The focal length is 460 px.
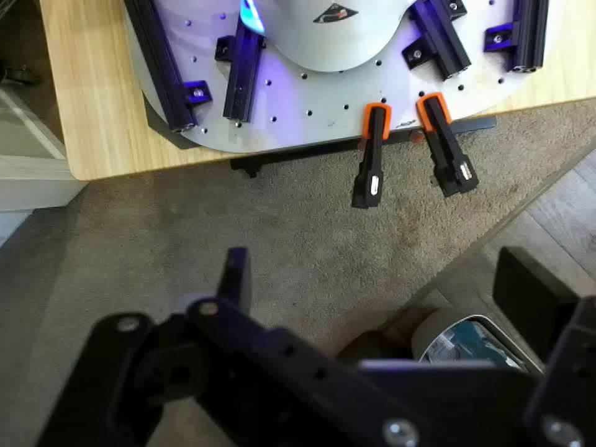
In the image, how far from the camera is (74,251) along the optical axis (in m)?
1.462

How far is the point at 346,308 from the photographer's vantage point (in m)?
1.370

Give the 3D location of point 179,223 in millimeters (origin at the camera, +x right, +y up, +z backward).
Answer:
(-371, -1, -1414)

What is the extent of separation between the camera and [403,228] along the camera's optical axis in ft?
4.384

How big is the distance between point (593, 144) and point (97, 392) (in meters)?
1.465

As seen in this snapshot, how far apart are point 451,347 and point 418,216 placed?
1.222 ft

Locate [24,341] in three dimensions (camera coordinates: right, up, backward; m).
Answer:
(-0.913, -0.395, -1.504)

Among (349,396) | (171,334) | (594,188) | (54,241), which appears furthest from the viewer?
(54,241)

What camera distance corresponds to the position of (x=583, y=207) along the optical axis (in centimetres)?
127.0

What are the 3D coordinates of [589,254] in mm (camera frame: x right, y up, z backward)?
(805, -85, -1274)

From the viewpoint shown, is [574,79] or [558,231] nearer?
[574,79]

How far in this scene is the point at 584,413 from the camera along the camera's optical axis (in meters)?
0.075

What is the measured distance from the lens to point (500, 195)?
1.297 meters

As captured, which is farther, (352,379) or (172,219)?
(172,219)

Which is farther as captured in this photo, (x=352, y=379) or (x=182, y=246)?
(x=182, y=246)

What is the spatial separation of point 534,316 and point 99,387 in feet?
0.394

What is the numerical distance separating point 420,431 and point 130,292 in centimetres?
149.7

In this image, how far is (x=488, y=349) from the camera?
1.080 m

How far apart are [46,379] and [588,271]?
5.572 ft

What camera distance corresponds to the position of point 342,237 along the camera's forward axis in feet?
4.462

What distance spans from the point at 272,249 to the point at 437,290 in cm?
50.3

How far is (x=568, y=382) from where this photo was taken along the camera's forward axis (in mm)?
84

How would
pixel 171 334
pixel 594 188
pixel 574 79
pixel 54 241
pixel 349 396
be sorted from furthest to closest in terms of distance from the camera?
pixel 54 241
pixel 594 188
pixel 574 79
pixel 171 334
pixel 349 396
